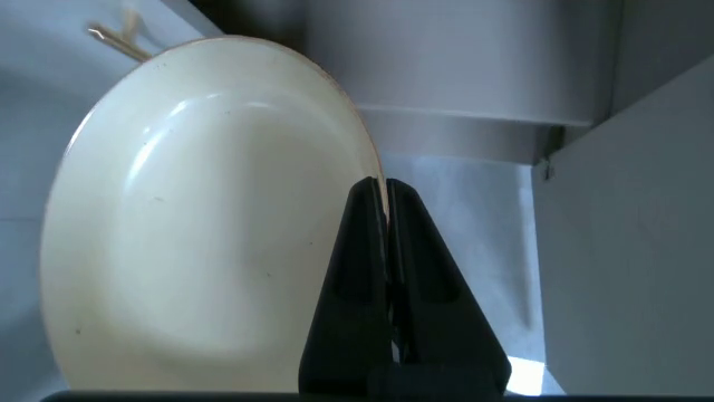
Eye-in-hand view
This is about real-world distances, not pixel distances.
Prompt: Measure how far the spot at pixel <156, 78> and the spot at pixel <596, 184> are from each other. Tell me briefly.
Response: 14.9 inches

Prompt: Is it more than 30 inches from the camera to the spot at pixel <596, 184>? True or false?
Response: false

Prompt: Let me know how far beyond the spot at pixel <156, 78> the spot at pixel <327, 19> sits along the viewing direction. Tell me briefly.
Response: Roughly 14.9 inches farther from the camera.

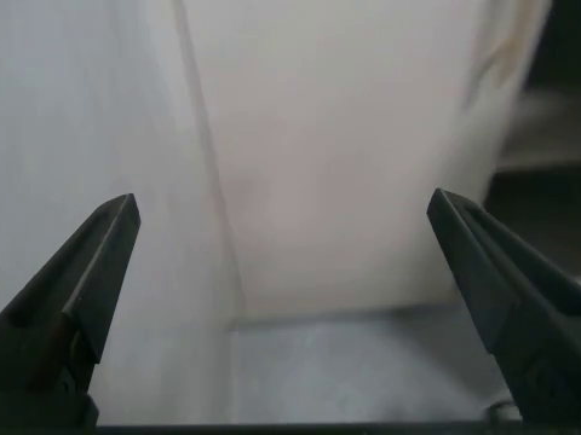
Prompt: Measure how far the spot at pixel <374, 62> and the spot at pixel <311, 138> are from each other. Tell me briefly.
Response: 4.6 inches

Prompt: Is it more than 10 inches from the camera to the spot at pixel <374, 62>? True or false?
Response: true

